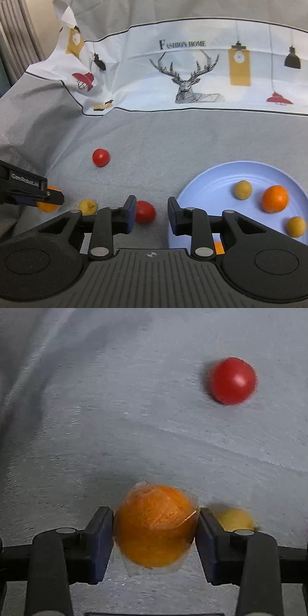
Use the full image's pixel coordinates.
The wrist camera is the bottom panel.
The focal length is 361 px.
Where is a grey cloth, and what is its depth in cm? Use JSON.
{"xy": [287, 415], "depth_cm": 25.8}
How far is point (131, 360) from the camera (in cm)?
25.0
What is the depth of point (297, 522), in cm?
22.6
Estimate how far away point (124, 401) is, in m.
0.239
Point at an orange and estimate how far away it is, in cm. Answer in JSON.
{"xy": [155, 526], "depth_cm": 13.9}
